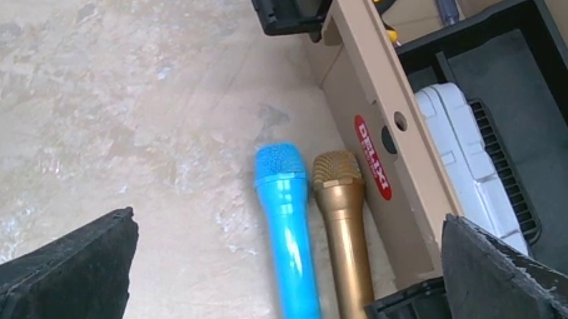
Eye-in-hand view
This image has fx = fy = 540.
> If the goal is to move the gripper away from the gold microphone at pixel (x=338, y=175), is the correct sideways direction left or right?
left
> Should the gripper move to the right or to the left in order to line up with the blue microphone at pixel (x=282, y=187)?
left
